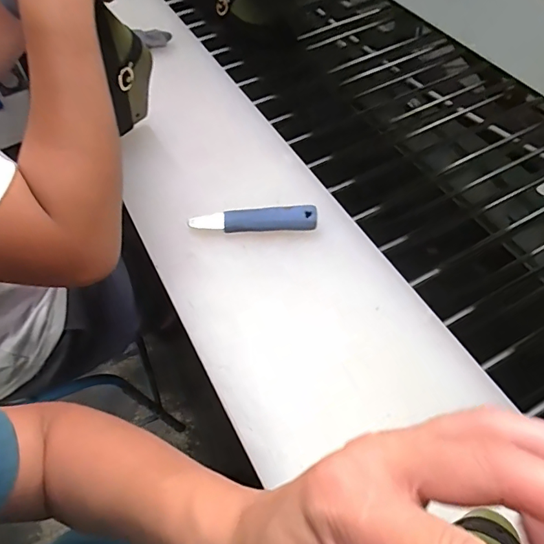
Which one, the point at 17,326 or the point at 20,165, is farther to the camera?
the point at 17,326

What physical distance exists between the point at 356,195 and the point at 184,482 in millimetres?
610

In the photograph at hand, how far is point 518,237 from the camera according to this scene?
79.1 centimetres

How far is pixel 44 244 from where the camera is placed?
1.261 ft

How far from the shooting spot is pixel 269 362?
0.476 m

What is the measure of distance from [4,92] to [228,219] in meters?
1.502

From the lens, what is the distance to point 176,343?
4.147 ft

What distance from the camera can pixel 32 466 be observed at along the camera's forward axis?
1.044 ft

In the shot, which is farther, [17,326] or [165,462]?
[17,326]

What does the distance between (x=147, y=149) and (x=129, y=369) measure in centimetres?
74.9

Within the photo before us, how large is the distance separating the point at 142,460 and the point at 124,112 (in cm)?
48.3

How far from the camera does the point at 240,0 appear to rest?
91.4 centimetres

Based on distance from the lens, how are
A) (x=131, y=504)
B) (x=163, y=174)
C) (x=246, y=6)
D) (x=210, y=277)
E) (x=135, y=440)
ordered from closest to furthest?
(x=131, y=504) < (x=135, y=440) < (x=210, y=277) < (x=163, y=174) < (x=246, y=6)

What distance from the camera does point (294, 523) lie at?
172 millimetres

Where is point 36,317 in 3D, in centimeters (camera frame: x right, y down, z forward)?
(-32.1, 6.2, 62.3)

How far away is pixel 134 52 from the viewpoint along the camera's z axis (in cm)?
58.1

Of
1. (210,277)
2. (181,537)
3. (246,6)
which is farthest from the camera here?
(246,6)

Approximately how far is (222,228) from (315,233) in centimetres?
11.5

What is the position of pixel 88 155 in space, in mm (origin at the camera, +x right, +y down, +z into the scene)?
(-155, -99, 384)

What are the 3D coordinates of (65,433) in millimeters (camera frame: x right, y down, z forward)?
(-156, 122, 345)

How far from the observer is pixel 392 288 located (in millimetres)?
498

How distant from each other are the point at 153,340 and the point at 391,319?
929 millimetres
